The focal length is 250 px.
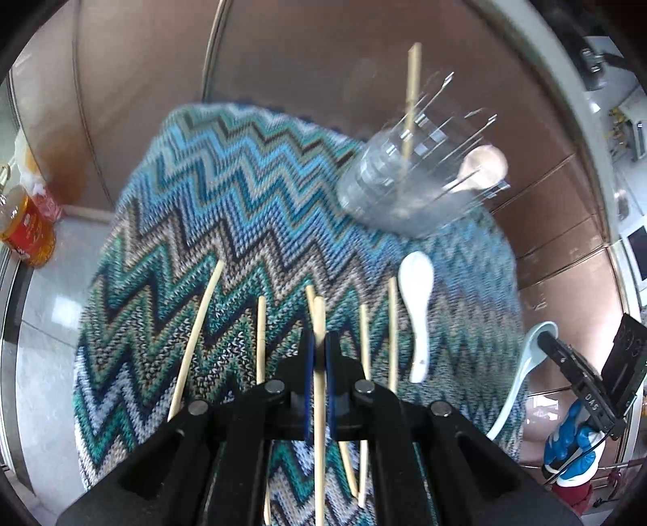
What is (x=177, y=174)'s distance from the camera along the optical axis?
19.1 cm

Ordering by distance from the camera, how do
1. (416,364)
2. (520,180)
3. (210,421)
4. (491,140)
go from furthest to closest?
(520,180), (491,140), (416,364), (210,421)

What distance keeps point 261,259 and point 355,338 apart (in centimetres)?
10.6

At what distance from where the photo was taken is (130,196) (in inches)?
6.34

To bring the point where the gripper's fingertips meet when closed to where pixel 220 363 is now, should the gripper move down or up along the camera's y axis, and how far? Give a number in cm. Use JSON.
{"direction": "down", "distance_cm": 3.1}

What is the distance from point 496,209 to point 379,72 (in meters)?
0.380

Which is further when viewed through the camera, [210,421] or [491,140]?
[491,140]

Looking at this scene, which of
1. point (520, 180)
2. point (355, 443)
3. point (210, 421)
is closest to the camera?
point (210, 421)

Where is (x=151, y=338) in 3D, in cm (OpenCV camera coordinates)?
(-12.3, 4.8, 14.6)

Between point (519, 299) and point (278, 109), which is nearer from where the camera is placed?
point (278, 109)

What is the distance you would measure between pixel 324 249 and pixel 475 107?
29.5 cm

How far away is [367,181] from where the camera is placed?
21.6cm

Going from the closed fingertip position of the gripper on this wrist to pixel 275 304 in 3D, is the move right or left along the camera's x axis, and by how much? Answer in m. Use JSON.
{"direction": "left", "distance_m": 0.035}

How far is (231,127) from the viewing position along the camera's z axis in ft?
0.802

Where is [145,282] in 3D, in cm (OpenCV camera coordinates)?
(-13.3, 0.8, 15.5)

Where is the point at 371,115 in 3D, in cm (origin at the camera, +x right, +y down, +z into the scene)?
(7.1, -21.7, 28.8)

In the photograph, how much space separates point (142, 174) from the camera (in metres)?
0.172

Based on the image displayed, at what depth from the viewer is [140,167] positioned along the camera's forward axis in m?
0.178

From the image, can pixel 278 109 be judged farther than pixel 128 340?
Yes

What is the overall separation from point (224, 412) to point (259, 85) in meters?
0.344

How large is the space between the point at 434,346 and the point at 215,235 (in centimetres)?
24.7

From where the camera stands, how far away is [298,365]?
92 millimetres

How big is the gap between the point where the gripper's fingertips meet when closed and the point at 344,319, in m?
0.087

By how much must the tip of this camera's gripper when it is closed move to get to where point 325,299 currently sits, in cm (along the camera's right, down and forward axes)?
(0.4, -1.1, 8.4)

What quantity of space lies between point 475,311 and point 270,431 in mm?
330

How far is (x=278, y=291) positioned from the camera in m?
0.200

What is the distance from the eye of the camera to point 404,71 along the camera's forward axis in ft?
0.706
